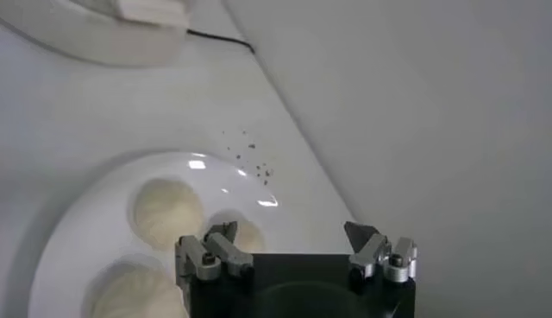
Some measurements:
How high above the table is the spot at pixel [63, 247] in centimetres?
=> 2.5 cm
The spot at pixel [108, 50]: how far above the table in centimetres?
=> 3.2 cm
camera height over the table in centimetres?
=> 35.5 cm
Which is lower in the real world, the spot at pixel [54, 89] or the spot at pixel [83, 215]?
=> the spot at pixel [54, 89]
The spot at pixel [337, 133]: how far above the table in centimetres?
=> 6.9 cm
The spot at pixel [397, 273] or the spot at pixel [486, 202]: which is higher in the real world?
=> the spot at pixel [397, 273]
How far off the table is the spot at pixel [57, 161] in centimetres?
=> 0.0 cm
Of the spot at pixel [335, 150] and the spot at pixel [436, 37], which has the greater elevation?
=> the spot at pixel [436, 37]
